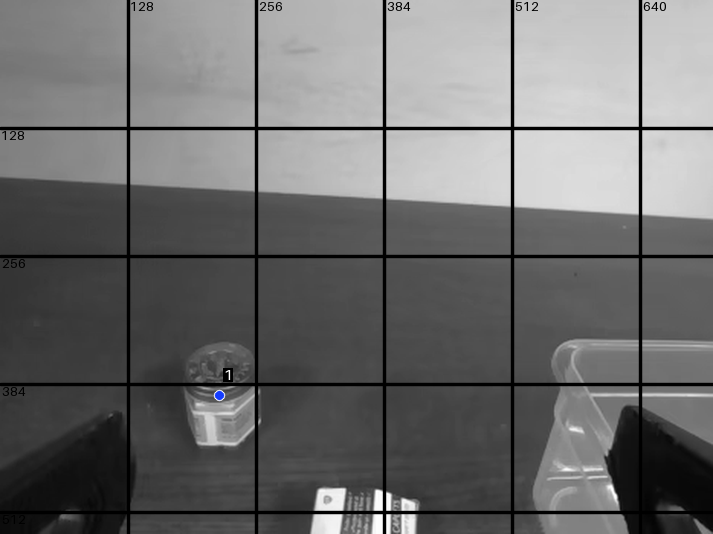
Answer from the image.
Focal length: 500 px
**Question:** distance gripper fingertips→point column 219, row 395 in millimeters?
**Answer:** 194 mm

